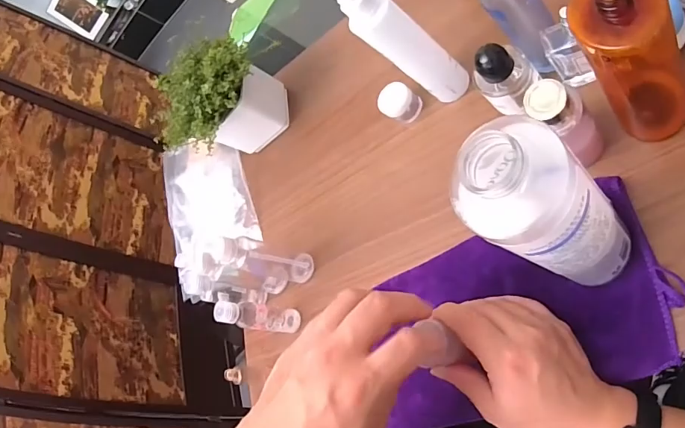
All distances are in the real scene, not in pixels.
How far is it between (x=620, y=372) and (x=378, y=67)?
0.440m

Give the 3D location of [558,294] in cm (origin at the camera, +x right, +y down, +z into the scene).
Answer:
(17.0, 6.4, 33.1)

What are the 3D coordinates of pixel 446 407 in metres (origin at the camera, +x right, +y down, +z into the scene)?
(0.090, 0.175, 0.378)

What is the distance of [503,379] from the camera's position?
27.7cm

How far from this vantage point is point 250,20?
232.4 cm

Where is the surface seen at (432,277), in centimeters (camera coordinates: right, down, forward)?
(8.5, 6.0, 42.7)

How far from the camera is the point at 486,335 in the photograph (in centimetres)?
29.3

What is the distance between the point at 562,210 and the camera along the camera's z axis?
0.199 m

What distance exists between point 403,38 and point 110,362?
1.219m

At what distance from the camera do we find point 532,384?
265 millimetres

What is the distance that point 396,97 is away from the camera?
486 mm

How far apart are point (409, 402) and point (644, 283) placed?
23.8 cm

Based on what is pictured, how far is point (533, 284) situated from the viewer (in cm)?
34.8

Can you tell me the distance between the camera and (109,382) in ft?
3.707

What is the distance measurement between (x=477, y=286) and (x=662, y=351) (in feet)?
0.561

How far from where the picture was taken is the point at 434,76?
1.426 feet
